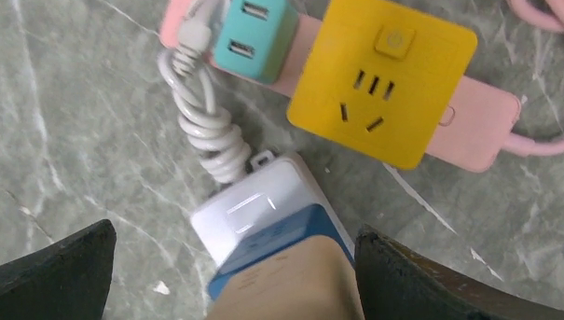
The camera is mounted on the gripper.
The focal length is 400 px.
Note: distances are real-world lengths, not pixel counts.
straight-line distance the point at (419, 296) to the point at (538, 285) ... 0.207m
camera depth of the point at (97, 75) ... 0.280m
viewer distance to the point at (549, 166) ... 0.242m
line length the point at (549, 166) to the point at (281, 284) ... 0.188m
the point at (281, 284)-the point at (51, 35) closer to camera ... The point at (281, 284)
